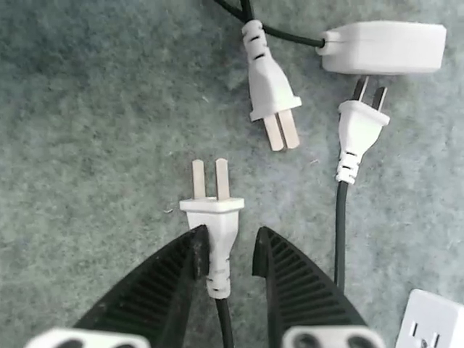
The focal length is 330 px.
**Question:** What's the end-to-end length of the long white socket block at (384, 47)?
**Answer:** approx. 55 millimeters

